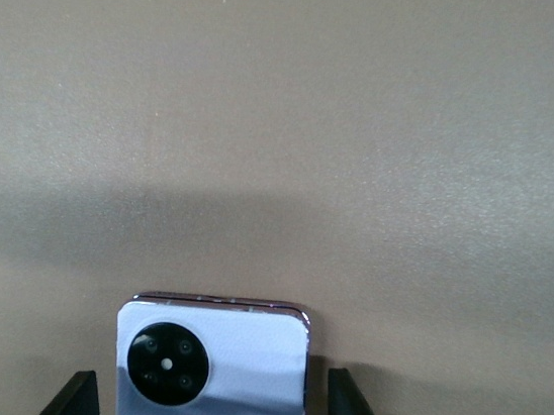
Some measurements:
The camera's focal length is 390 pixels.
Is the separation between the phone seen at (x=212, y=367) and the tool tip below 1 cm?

nope

